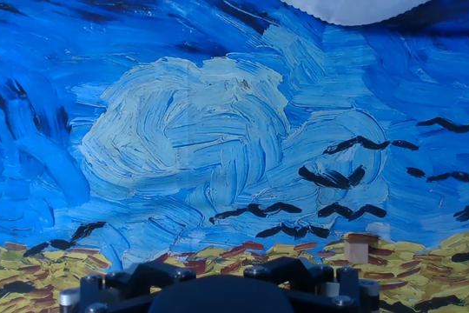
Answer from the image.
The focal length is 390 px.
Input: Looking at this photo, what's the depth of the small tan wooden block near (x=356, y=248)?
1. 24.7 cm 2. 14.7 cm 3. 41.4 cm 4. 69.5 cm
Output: 3
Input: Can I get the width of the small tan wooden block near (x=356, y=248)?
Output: 2.4 cm
